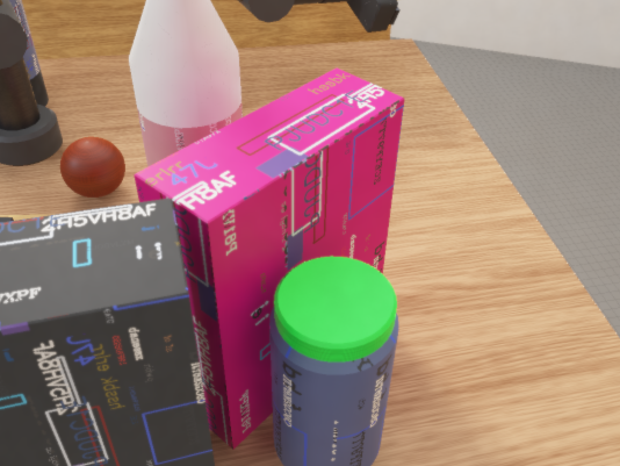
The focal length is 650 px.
Q1. From the camera's point of view, is the ball @ (92, 166) or the spot at pixel (220, 398) farther away?
A1. ball @ (92, 166)

Q2. How far is the box @ (274, 222) from where the picture was taken, in mm? No need to be exact.
A2. 354

Q3. the depth at the jar @ (331, 367), in mm? No need to be exact.
A3. 343

Q4. What distance separates the spot at pixel (330, 272) from the camera, in mm? No need to be exact.
A4. 370

Q5. How distant is the jar @ (331, 367) from the box @ (274, 222), in mm? No need to be exact.
A5. 82

